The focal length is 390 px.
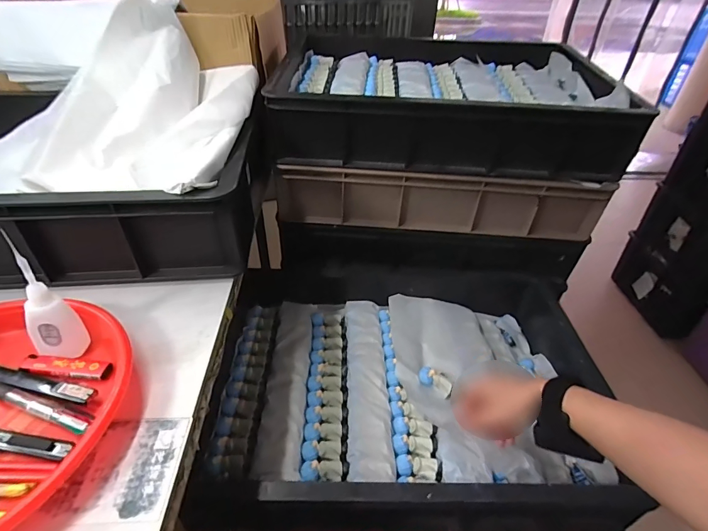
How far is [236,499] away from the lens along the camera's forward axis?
19.31 inches

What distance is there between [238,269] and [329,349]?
265 mm

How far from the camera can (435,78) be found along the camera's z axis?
0.788 metres

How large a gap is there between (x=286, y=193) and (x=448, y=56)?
1.683 feet

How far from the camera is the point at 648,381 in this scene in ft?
4.743

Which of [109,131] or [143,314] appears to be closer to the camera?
[143,314]

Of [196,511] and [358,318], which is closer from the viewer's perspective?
[196,511]

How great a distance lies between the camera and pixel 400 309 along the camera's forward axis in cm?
71.8

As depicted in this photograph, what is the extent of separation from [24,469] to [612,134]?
82.2cm

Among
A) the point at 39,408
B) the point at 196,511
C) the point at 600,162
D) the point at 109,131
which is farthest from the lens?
the point at 600,162

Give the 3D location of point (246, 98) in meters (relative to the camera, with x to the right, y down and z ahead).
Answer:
(-0.164, -0.254, 0.591)

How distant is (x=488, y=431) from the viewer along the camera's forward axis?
1.541 ft

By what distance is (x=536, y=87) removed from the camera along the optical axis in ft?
2.454

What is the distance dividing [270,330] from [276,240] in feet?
0.561

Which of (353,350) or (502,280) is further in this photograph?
(502,280)

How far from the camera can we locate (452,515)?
0.511 metres

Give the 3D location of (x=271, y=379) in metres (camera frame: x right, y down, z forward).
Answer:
(-0.131, 0.180, 0.616)

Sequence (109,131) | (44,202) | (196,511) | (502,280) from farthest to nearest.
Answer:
(502,280), (109,131), (196,511), (44,202)

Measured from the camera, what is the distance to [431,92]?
721 millimetres

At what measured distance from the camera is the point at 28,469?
0.972 ft

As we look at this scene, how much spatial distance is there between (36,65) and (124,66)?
7.67 inches

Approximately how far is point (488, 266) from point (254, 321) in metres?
0.456

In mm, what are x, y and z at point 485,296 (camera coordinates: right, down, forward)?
(262, 62, 774)
